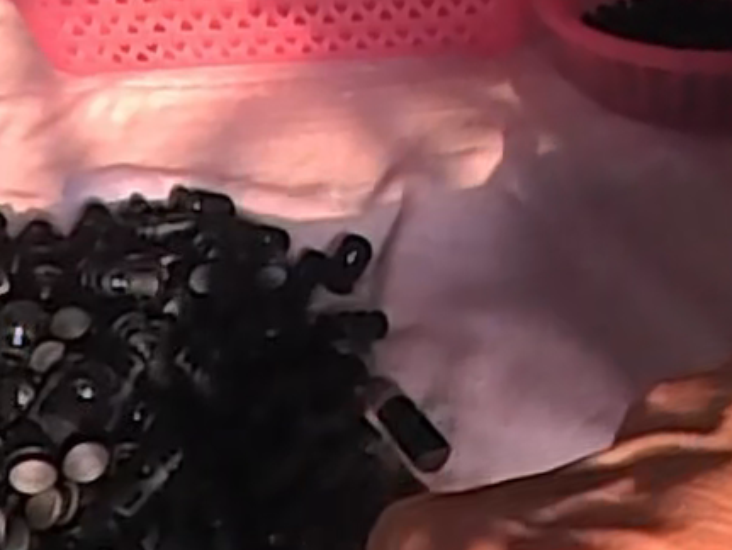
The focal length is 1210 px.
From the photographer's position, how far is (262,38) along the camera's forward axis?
0.617 metres

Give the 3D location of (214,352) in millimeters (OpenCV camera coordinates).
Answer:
(-52, 27, 423)

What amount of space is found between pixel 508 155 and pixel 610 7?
0.477 ft

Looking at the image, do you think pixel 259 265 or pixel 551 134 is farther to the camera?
pixel 551 134

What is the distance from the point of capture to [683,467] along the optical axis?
243 millimetres

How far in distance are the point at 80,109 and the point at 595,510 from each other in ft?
1.449

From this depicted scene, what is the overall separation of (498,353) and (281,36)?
250mm

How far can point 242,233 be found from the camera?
0.492 meters

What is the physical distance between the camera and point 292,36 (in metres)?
0.615

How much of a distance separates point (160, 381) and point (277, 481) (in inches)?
2.17

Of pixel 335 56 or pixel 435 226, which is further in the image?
pixel 335 56

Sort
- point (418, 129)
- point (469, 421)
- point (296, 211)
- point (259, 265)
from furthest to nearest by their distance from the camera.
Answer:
1. point (418, 129)
2. point (296, 211)
3. point (259, 265)
4. point (469, 421)

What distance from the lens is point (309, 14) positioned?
60.3 cm

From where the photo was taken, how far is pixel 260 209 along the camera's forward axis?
52.0 centimetres

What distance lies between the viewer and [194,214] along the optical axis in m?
0.509

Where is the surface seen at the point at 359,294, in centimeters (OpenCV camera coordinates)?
(-0.3, 0.7, 47.3)

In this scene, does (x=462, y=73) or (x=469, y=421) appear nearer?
(x=469, y=421)

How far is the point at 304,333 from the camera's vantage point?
1.447 feet

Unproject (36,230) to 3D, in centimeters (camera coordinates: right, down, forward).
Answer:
(-13.4, -1.9, 49.8)

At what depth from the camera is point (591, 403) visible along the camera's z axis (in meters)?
0.413

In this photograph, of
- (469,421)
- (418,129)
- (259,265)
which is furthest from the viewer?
(418,129)

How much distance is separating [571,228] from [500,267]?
4.1 centimetres

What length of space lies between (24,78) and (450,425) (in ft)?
1.172
